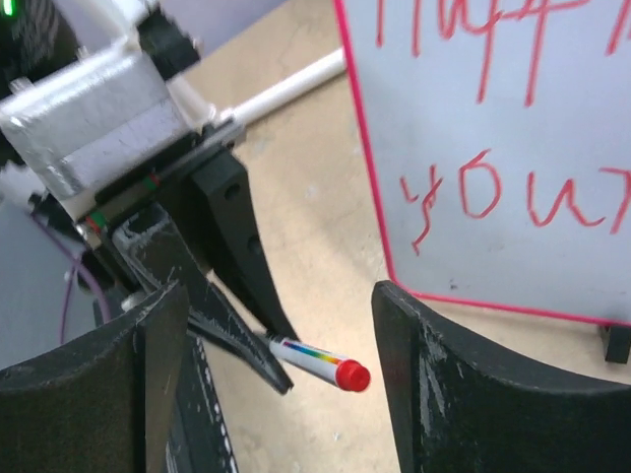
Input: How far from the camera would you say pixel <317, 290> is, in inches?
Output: 17.3 inches
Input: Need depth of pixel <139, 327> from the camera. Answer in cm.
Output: 10.5 centimeters
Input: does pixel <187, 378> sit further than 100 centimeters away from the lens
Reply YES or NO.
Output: NO
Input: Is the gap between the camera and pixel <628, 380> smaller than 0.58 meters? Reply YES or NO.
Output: YES
